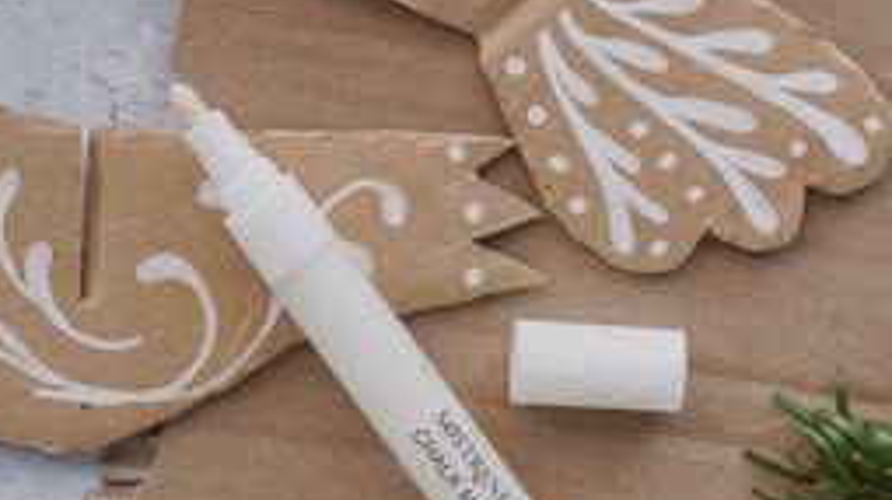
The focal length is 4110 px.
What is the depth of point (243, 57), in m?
0.686
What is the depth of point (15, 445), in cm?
68.5
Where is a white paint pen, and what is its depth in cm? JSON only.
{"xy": [432, 431], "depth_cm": 65.9}
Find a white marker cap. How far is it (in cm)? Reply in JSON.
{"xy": [599, 365], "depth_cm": 66.3}
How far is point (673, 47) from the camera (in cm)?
67.4
